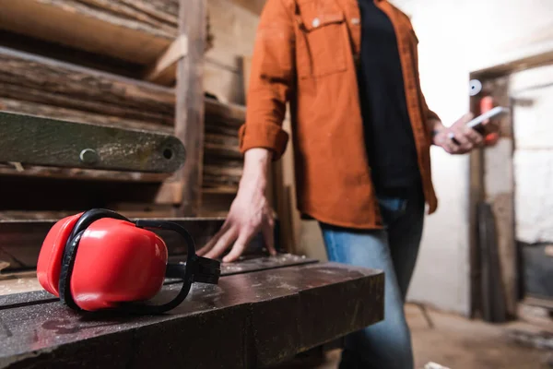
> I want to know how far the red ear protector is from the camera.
Somewhere near 0.301 meters.
